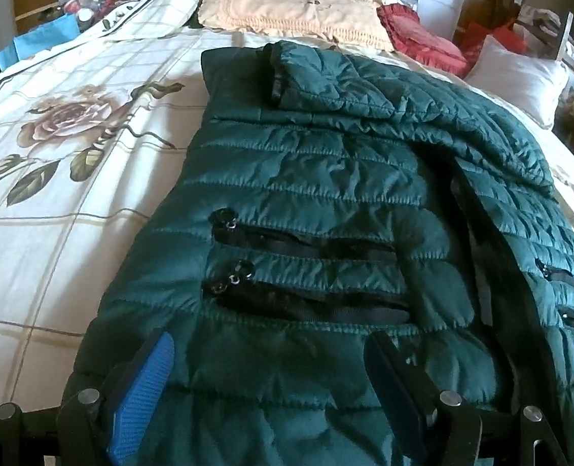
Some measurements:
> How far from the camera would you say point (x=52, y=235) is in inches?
7.5 inches
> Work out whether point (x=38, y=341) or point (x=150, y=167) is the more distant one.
point (x=150, y=167)
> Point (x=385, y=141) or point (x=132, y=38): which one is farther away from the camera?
point (x=132, y=38)
